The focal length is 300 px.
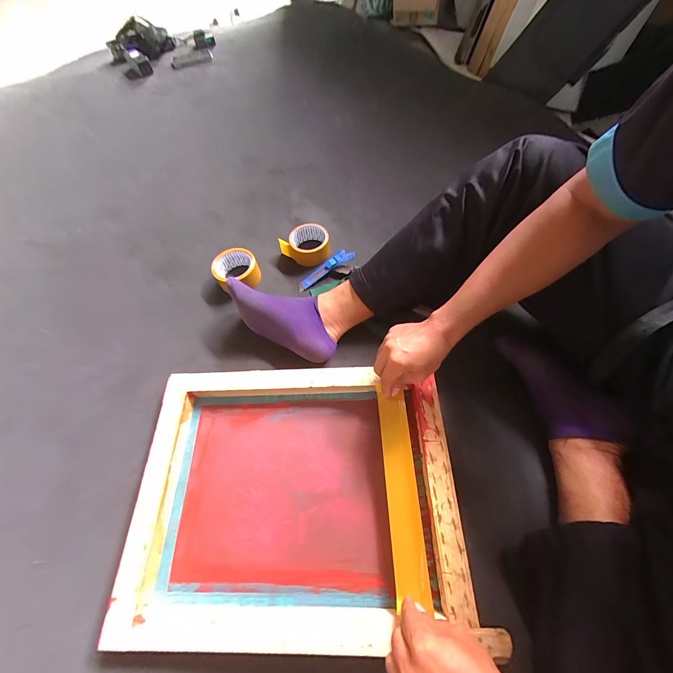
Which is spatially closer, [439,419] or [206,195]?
[439,419]

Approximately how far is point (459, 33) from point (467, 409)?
150.8 centimetres

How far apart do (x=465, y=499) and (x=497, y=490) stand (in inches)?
1.99

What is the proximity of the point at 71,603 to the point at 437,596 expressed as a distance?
52.1 cm

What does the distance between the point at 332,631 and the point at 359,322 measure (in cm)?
44.5

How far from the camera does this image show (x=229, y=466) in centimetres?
49.6

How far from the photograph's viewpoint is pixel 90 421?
531 mm

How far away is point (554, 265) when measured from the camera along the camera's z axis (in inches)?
14.98

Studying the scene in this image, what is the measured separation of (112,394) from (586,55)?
143.5 cm

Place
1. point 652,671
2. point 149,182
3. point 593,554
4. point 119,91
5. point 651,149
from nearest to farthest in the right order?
point 651,149, point 652,671, point 593,554, point 149,182, point 119,91

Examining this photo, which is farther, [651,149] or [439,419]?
[439,419]

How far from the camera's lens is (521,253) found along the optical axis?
378 mm

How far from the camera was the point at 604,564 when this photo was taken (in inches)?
14.47

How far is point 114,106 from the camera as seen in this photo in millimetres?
1047

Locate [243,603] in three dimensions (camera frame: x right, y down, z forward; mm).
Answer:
(-129, 370, 413)

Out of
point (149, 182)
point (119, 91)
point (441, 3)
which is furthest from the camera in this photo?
point (441, 3)

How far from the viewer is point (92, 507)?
19.06 inches

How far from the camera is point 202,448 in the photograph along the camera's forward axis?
0.509 metres

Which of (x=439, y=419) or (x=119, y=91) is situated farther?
(x=119, y=91)

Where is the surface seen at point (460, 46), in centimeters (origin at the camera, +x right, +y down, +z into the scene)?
(49.6, -115.5, 118.7)

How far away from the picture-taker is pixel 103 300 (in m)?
0.636

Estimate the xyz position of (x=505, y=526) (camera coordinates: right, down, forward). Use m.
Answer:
(0.245, 0.274, 0.431)

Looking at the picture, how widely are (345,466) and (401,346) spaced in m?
0.225
